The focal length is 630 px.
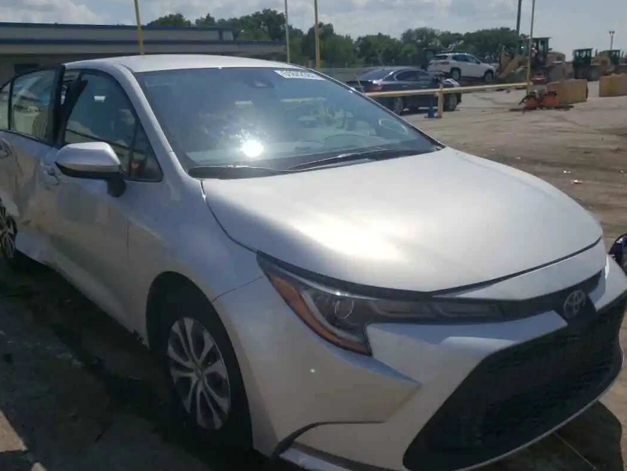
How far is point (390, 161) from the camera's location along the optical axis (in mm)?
3174

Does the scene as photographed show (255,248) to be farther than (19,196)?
No

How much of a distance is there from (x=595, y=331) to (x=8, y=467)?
2.49 metres

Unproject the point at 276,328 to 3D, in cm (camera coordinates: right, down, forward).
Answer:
(-13, 32, 215)

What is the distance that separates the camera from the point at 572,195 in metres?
7.48

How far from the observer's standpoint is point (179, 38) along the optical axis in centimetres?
3609

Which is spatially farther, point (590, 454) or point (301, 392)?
point (590, 454)

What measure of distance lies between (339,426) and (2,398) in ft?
6.87

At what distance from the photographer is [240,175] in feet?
9.05

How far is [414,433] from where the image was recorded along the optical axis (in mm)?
2029

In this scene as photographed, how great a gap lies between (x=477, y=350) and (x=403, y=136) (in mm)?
1914

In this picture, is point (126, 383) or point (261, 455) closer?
point (261, 455)

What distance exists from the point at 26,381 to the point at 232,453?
1.47 m

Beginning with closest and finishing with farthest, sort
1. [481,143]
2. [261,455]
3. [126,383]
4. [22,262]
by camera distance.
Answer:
[261,455]
[126,383]
[22,262]
[481,143]

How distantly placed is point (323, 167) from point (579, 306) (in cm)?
128

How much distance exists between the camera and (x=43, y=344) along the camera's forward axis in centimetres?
389

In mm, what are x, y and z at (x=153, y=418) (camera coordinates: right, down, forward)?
(-787, 900, 3031)

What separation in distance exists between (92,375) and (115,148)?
50.8 inches

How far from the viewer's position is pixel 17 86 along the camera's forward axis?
199 inches

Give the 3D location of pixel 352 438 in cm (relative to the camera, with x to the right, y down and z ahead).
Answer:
(13, 68, 209)

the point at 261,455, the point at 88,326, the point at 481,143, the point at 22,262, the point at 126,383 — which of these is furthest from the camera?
the point at 481,143

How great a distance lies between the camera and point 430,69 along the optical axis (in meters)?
39.1

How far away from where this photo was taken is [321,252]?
2.16 meters
